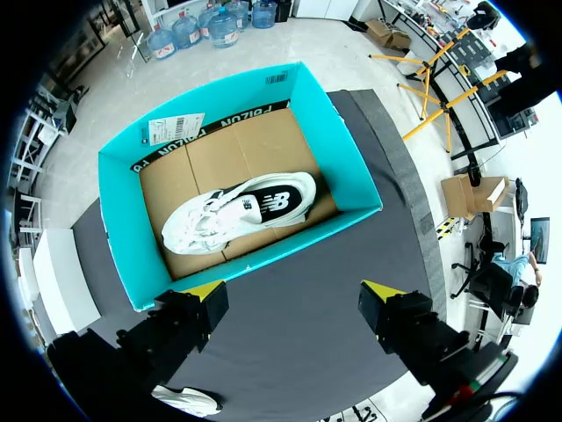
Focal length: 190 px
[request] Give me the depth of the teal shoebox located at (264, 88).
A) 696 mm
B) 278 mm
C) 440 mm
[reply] B) 278 mm
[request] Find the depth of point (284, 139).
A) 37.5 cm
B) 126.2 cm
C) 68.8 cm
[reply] A) 37.5 cm
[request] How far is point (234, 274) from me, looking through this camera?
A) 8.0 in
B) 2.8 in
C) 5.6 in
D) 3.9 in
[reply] A) 8.0 in
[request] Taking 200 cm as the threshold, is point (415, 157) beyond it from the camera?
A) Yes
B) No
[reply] B) No
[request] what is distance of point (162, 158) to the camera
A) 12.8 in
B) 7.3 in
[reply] A) 12.8 in
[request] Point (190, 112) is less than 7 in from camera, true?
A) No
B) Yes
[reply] A) No
